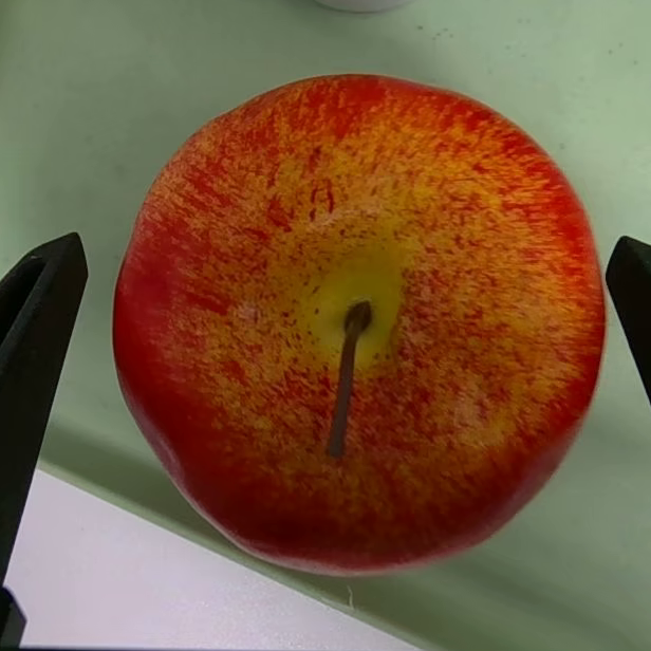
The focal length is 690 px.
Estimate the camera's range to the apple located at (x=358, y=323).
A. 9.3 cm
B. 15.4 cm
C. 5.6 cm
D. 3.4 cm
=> A
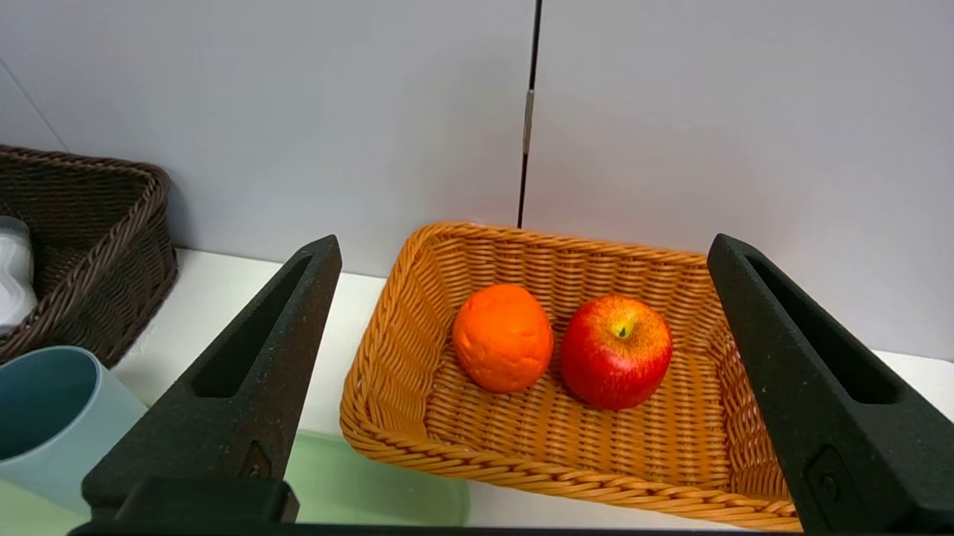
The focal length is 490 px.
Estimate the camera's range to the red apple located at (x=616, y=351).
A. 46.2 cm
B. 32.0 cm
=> B
